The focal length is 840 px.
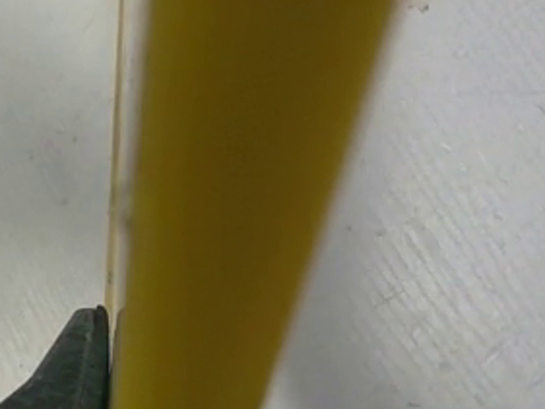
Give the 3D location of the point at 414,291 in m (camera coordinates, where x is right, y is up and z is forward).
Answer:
(0.047, -0.030, 0.297)

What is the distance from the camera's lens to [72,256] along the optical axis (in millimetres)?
314

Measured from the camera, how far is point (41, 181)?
1.055 ft

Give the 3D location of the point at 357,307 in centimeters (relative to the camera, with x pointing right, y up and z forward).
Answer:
(2.8, -3.6, 29.8)

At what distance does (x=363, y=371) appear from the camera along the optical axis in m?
0.293

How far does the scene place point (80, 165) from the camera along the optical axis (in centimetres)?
32.1

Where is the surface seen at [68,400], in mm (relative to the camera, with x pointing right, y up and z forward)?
(-24, -23, 97)

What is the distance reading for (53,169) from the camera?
0.322 metres

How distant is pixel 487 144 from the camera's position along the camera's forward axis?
0.305m

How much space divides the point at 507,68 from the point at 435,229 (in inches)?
2.44

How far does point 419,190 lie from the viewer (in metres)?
0.304

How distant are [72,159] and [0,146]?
0.032m

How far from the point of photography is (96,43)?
331mm

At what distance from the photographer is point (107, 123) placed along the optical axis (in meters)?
0.323
